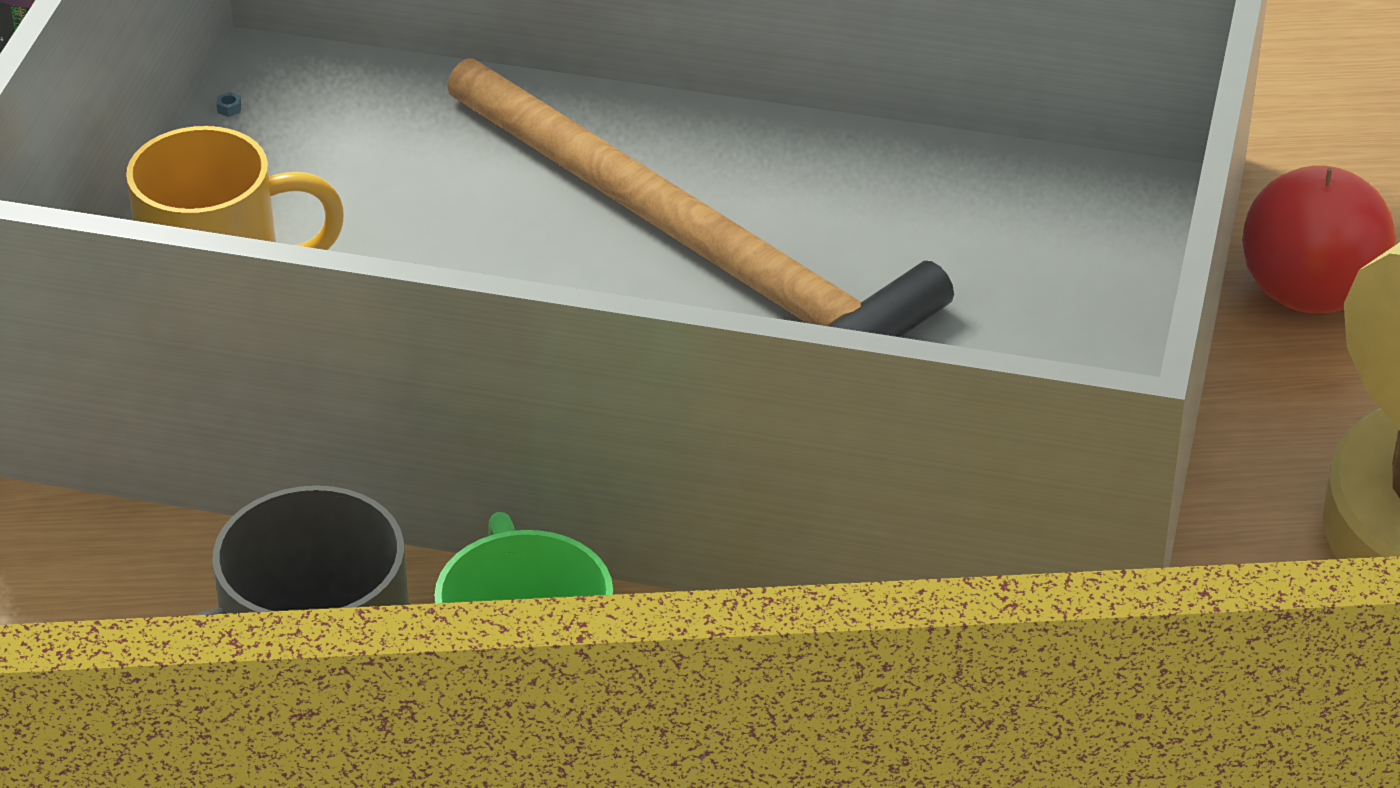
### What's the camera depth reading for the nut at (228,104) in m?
1.91

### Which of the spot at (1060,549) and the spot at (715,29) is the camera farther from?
spot at (715,29)

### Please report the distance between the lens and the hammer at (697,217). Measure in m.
1.80

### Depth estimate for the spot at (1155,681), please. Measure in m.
1.03

